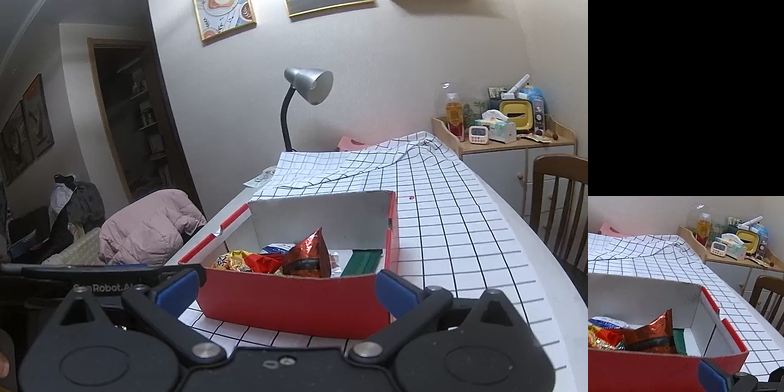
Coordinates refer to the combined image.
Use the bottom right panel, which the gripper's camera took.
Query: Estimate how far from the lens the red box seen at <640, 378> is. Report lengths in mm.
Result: 262 millimeters, roughly.
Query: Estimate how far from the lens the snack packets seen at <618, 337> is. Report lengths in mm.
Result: 330 millimeters, roughly.
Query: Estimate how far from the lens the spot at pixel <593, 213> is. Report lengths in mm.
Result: 1021 millimeters, roughly.
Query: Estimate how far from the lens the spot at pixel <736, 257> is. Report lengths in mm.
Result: 1122 millimeters, roughly.
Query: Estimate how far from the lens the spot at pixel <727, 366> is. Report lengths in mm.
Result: 289 millimeters, roughly.
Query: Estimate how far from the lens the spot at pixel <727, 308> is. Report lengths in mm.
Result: 653 millimeters, roughly.
